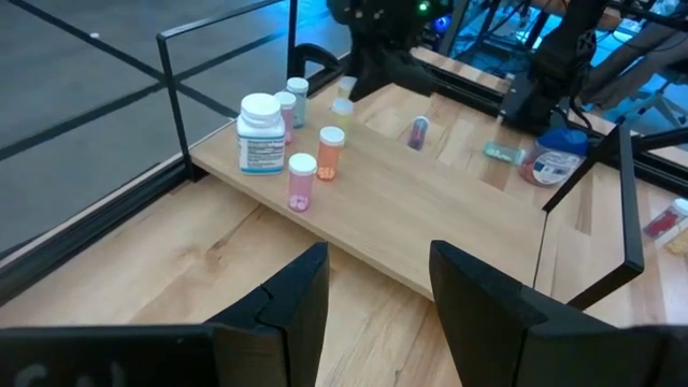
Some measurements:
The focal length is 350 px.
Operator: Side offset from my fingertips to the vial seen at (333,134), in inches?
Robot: 1.0in left, roughly.
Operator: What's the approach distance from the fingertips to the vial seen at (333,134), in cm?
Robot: I'd say 27.6cm.
